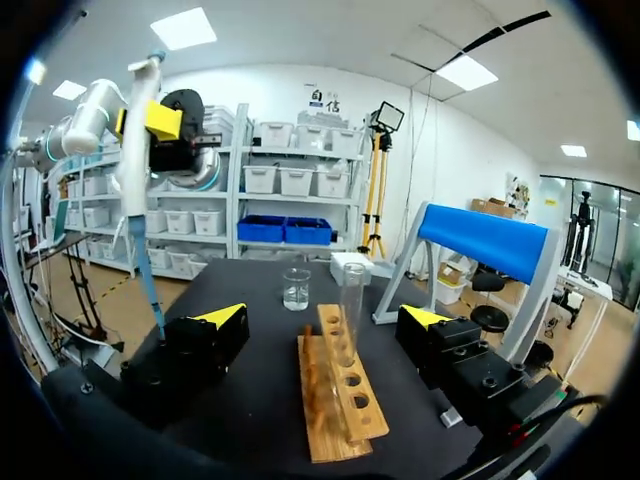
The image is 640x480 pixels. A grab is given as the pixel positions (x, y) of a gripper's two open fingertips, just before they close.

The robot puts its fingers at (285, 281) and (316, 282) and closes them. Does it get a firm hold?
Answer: No

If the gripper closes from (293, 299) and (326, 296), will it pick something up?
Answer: No

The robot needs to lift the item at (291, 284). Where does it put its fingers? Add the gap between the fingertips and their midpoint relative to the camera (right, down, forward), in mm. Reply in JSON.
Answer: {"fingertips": [[279, 290], [313, 291]], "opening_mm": 75, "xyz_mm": [-62, 127, 452]}

